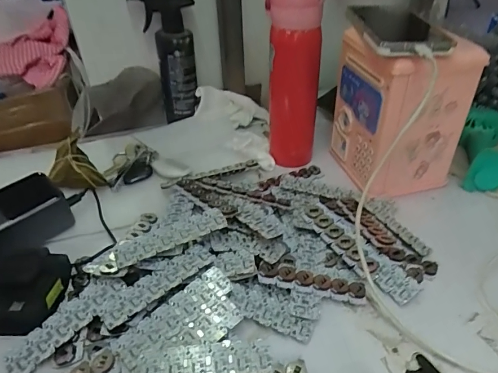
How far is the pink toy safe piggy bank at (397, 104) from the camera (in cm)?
51.2
